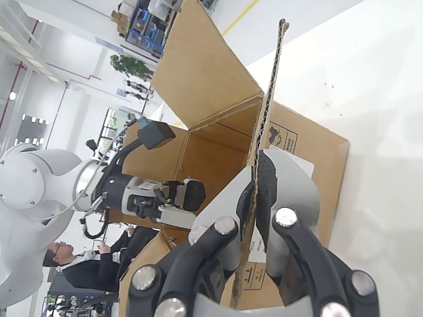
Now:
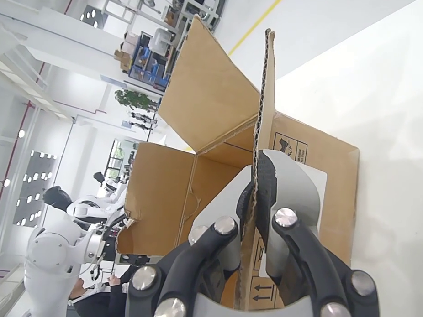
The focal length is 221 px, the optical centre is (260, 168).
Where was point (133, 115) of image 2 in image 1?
[128, 83]
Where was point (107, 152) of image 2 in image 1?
[101, 120]
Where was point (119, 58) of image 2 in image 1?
[116, 20]
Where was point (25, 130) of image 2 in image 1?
[16, 92]
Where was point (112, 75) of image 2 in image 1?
[108, 38]
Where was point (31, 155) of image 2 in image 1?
[22, 119]
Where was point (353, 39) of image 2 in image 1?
out of view
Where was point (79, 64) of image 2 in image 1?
[74, 25]
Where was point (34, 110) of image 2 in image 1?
[26, 72]
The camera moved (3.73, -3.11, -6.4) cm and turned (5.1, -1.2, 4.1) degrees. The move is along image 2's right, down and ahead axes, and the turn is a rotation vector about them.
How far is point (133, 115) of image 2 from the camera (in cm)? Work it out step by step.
In image 1: (128, 83)
Lens distortion: small
Without the rotation = (128, 83) rotated by (-5.1, 1.2, -4.1) degrees = (133, 115)
Parallax in x = 133 - 133 = 0 px, too small to triangulate
Depth ≈ 624.1 cm
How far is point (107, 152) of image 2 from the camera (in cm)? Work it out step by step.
In image 1: (101, 120)
Lens distortion: small
Without the rotation = (101, 120) rotated by (-5.1, 1.2, -4.1) degrees = (108, 152)
Parallax in x = 108 - 107 = 1 px, too small to triangulate
Depth ≈ 632.4 cm
